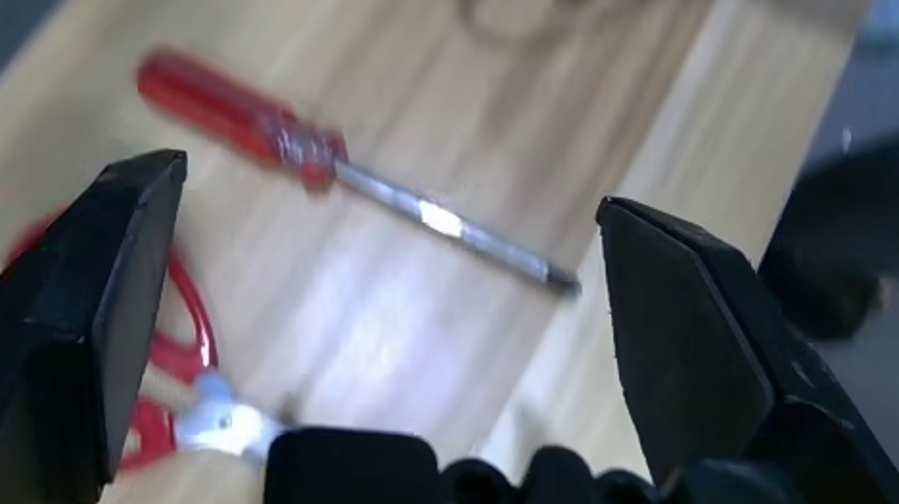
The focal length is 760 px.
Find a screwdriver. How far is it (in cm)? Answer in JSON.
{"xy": [184, 87], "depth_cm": 28.8}
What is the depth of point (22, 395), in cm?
7.5
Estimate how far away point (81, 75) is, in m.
0.323
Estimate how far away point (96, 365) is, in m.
0.081
